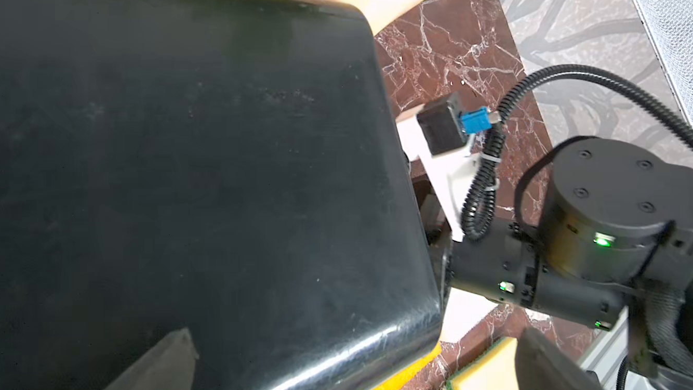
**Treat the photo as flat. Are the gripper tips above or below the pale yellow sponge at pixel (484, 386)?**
Above

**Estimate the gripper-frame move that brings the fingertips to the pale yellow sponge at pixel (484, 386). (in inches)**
right by 5.8, down by 12.0, forward by 6.8

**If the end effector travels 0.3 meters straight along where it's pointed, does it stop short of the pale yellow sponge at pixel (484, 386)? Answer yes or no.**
No

